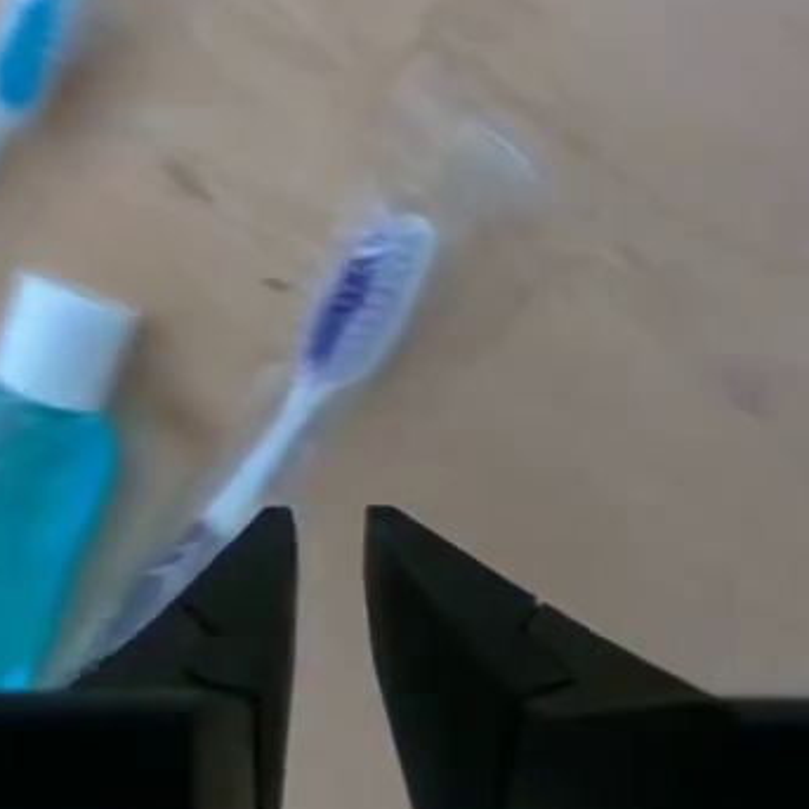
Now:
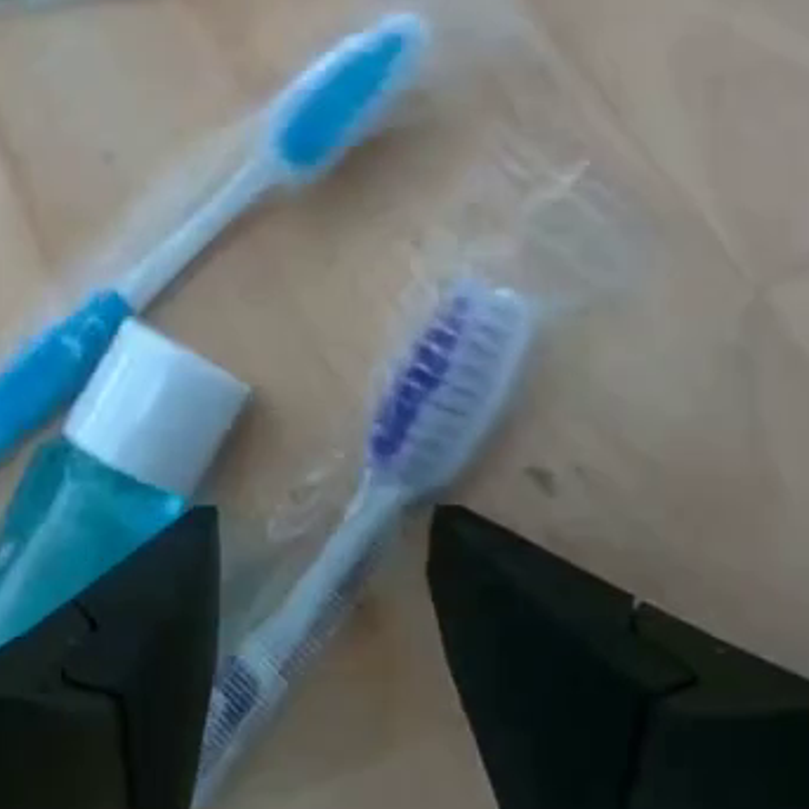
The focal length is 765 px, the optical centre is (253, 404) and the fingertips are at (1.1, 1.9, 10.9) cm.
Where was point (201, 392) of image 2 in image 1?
[98, 325]
